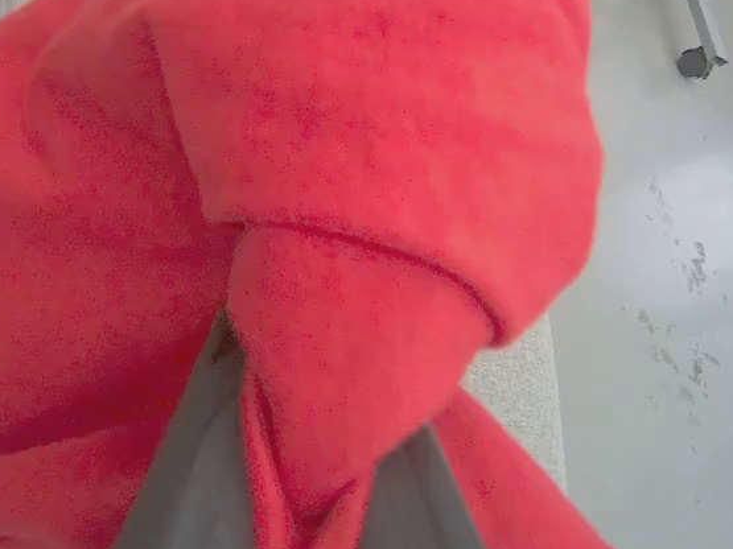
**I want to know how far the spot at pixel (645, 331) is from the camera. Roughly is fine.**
About 38in

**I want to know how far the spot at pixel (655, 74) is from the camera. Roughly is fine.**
About 48in

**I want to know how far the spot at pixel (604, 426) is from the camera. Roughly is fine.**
About 33in

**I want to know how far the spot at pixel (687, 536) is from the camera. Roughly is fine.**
About 35in

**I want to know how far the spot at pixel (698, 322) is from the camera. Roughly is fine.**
About 42in

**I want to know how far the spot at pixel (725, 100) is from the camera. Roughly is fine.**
About 53in

